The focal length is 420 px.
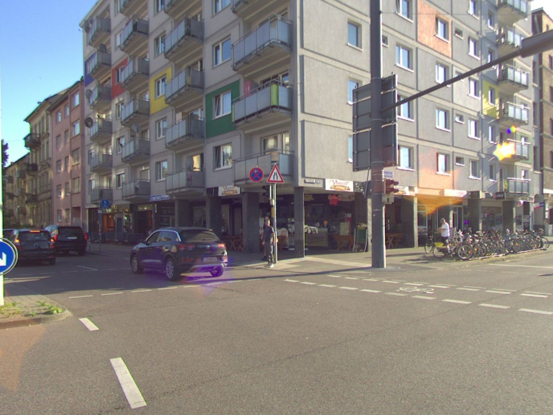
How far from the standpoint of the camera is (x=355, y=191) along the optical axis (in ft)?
66.7

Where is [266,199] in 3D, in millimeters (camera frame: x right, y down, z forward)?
(-629, -454, 24515)

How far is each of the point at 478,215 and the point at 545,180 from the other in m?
14.4

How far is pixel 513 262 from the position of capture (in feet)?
61.5

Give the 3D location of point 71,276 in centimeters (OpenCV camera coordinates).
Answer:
(-703, 229, 1404)

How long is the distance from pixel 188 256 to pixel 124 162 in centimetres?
2200

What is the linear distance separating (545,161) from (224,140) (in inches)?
1284

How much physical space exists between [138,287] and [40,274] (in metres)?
5.92

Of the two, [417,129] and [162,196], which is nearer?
[417,129]

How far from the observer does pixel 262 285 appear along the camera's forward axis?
1140 centimetres

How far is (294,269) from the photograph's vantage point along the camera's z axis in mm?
15636

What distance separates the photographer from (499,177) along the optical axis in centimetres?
3217

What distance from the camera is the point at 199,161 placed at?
25.5 metres

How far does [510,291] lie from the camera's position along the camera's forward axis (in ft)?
32.2

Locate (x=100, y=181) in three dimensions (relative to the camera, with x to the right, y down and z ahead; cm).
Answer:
(-1617, -234, 3802)

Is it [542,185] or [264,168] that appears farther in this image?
[542,185]

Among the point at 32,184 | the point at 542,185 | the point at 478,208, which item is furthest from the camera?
the point at 32,184

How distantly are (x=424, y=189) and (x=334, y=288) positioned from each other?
16.3m

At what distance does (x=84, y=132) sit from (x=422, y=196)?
32721mm

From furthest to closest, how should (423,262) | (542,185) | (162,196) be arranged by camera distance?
(542,185) > (162,196) > (423,262)

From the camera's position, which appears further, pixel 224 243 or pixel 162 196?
pixel 162 196

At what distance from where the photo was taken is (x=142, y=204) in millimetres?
30328

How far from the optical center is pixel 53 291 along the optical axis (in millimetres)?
10153
